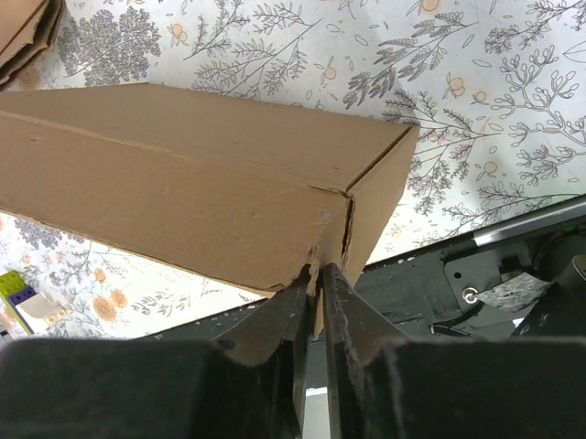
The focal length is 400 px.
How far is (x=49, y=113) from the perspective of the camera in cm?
21.2

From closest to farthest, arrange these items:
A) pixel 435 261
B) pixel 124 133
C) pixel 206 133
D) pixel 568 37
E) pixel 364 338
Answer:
pixel 364 338 < pixel 124 133 < pixel 206 133 < pixel 568 37 < pixel 435 261

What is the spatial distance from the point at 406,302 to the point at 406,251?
0.168 feet

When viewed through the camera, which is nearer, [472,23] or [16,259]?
[472,23]

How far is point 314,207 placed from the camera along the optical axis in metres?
0.148

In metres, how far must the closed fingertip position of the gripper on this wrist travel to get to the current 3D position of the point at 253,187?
0.042

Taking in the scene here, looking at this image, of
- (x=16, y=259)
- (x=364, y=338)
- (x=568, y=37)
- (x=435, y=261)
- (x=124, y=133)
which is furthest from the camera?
(x=16, y=259)

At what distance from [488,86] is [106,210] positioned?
0.265m

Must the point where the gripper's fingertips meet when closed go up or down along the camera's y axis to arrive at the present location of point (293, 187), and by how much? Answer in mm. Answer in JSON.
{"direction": "up", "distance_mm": 32}

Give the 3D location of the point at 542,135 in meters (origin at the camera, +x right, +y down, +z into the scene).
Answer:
(0.183, -0.062, 0.277)

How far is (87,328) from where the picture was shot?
59.1 cm

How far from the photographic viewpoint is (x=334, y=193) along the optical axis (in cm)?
15.2

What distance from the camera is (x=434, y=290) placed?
13.83 inches

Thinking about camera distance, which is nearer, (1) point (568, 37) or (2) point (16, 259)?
(1) point (568, 37)

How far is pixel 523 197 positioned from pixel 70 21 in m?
0.451

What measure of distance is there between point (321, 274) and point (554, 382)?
4.42 inches

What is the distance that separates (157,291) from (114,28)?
29.4cm

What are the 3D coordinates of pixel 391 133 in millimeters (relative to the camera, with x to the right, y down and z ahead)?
(69, -60, 271)

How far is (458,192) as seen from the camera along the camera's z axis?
0.315 meters

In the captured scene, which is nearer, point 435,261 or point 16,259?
point 435,261

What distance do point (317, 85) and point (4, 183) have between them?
232 millimetres

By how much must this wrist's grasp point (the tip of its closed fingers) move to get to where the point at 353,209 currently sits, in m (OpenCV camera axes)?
(0.015, -0.024, 0.010)

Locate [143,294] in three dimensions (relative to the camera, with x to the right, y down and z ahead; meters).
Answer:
(-0.189, 0.095, 0.514)

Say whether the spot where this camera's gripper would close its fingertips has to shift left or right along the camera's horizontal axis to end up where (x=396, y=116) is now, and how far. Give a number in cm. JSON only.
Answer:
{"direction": "right", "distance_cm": 7.4}

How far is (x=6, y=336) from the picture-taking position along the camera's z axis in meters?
0.718

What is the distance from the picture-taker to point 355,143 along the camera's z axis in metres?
0.232

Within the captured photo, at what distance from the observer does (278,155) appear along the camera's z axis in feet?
0.622
